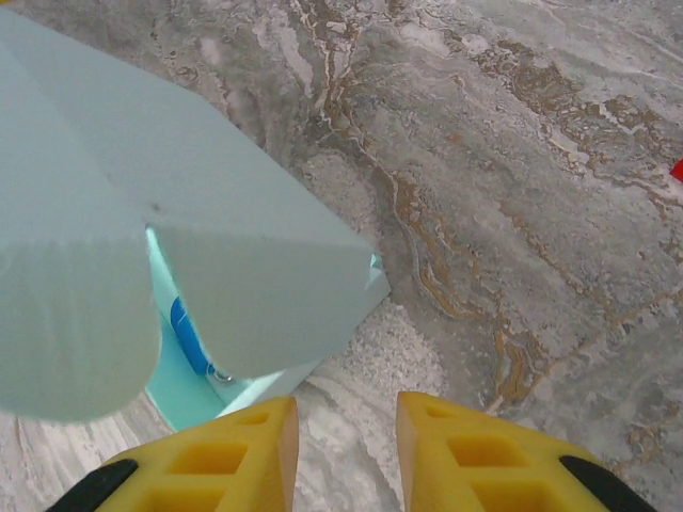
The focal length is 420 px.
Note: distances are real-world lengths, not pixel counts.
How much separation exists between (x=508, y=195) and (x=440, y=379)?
0.095m

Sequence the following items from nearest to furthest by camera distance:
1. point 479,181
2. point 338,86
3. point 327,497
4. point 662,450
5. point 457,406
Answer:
point 457,406 → point 662,450 → point 327,497 → point 479,181 → point 338,86

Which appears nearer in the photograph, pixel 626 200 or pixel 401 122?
pixel 626 200

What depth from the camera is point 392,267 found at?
0.210m

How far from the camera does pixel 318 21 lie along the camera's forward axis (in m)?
0.284

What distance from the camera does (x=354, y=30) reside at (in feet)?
0.894

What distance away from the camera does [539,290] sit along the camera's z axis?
18.7 centimetres

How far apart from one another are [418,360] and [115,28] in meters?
0.367

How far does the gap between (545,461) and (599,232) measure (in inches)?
6.24

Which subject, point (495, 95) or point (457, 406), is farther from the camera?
point (495, 95)

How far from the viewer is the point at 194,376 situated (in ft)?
0.683

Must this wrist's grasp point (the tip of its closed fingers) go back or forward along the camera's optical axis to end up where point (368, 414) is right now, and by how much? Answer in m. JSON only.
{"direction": "forward", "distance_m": 0.095}

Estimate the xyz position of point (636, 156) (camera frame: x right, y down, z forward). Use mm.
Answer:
(139, -47, 195)

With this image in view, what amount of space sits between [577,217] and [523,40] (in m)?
0.112

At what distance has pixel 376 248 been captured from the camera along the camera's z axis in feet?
0.707

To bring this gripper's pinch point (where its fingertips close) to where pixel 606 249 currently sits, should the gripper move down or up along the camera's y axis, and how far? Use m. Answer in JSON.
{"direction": "up", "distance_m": 0.039}

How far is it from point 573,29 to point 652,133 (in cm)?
7.7

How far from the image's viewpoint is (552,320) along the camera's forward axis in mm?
181

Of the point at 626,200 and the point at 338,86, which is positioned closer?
the point at 626,200

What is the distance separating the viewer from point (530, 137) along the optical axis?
0.699ft

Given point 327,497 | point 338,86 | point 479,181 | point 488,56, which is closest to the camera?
point 327,497

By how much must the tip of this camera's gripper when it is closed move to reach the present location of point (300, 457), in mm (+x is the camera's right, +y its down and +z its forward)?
(-21, 57, 97)

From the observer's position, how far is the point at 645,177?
7.50 inches

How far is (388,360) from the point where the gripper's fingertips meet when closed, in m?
0.104

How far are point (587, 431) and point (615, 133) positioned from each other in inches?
5.49

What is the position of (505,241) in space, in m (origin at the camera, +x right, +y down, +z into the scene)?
(0.077, -0.007, 0.198)

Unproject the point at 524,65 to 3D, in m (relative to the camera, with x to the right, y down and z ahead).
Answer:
(0.100, -0.105, 0.228)
